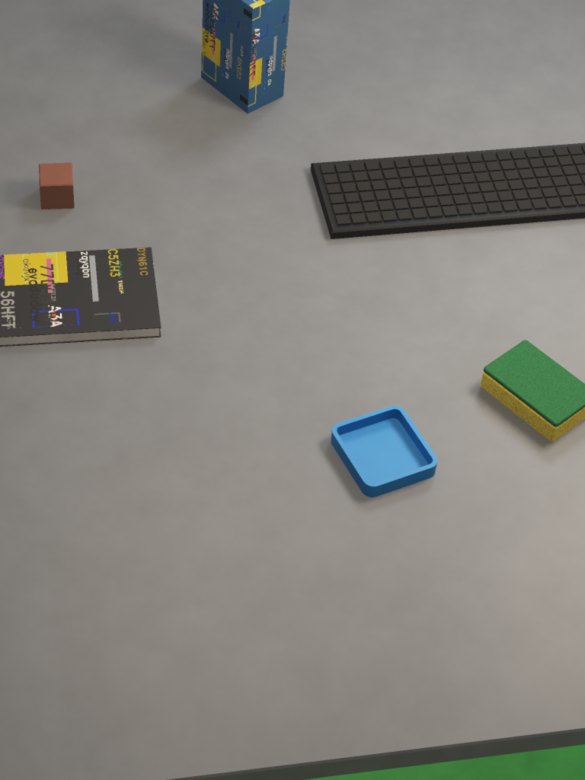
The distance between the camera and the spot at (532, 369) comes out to 1.79 metres.
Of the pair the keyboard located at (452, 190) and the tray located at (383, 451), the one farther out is the keyboard.
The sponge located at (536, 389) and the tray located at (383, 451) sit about 0.18 metres from each other.
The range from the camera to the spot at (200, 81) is 2.15 metres.
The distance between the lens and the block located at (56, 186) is 1.94 metres.
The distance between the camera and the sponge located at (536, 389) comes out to 1.77 metres.
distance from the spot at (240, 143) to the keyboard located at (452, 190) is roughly 0.28 metres
